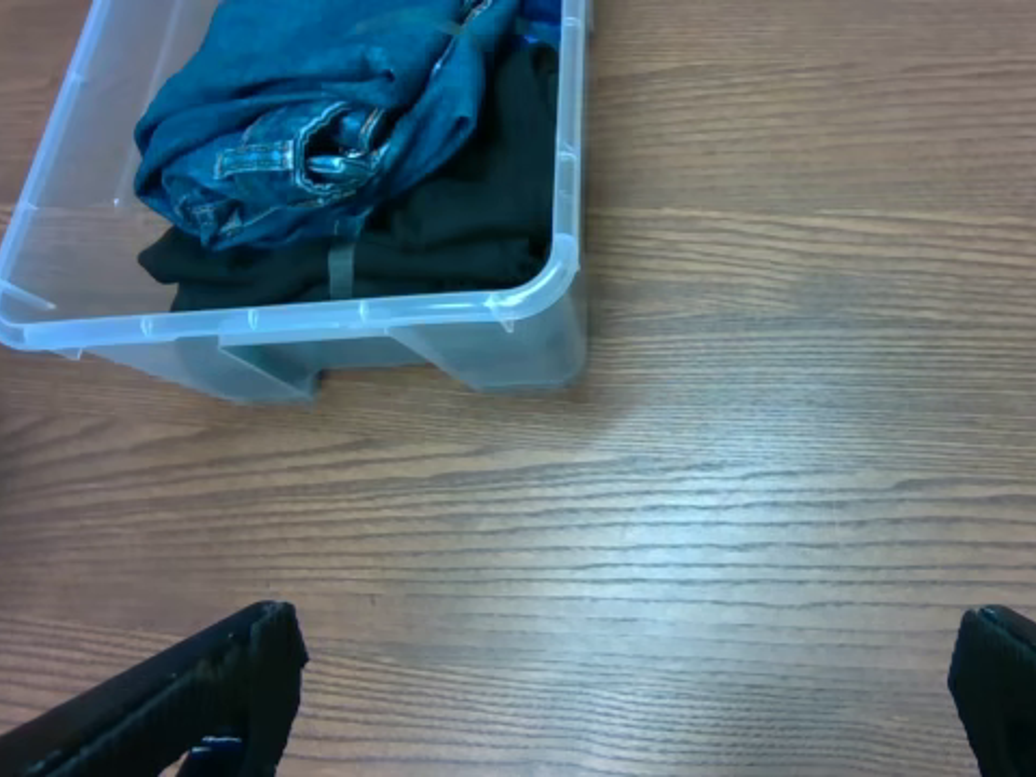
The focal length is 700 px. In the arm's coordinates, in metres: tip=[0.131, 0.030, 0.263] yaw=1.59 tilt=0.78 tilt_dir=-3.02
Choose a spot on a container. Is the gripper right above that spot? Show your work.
Container: pixel (74, 303)
Where the gripper would land: (685, 640)
Offset right in the image ~ -0.302 m
Offset up in the image ~ 0.159 m
Image right, in the arm's axes = (cos(yaw), sin(yaw)) = (cos(1.59), sin(1.59)) = (-0.019, 1.000)
Image up, in the arm's axes = (-sin(yaw), cos(yaw)) = (-1.000, -0.019)
Move = offset right * image right + offset up * image up = -0.302 * (-0.019, 1.000) + 0.159 * (-1.000, -0.019) = (-0.153, -0.305) m
Target = tip + move = (0.131, 0.030) + (-0.153, -0.305) = (-0.022, -0.275) m
Distance to move = sqrt((-0.153)**2 + (-0.305)**2) = 0.341 m
Lined up (within 0.02 m)? 0.341 >= 0.02, so no
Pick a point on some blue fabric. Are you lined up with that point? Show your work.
Blue fabric: pixel (318, 106)
Where the gripper would land: (685, 640)
Offset right in the image ~ -0.158 m
Offset up in the image ~ 0.228 m
Image right, in the arm's axes = (cos(yaw), sin(yaw)) = (cos(1.59), sin(1.59)) = (-0.019, 1.000)
Image up, in the arm's axes = (-sin(yaw), cos(yaw)) = (-1.000, -0.019)
Move = offset right * image right + offset up * image up = -0.158 * (-0.019, 1.000) + 0.228 * (-1.000, -0.019) = (-0.225, -0.162) m
Target = tip + move = (0.131, 0.030) + (-0.225, -0.162) = (-0.094, -0.132) m
Distance to move = sqrt((-0.225)**2 + (-0.162)**2) = 0.277 m
Lined up (within 0.02 m)? 0.277 >= 0.02, so no
